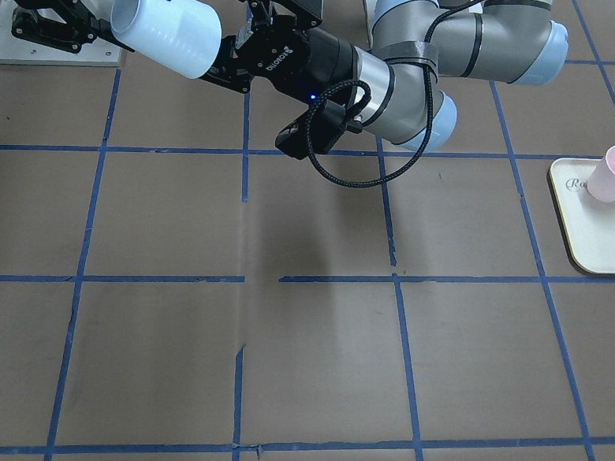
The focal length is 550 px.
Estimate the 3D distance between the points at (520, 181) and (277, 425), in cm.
58.8
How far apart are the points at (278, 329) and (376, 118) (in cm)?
38.1
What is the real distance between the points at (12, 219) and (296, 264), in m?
0.47
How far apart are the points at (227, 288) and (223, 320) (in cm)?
4.8
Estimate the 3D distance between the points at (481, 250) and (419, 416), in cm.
28.9
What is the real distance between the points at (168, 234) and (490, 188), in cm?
55.6
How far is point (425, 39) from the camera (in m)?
0.62
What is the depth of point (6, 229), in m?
0.87
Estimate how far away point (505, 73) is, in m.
0.64
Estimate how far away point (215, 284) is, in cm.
84.1
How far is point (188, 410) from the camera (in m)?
0.75
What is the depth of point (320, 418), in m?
0.76
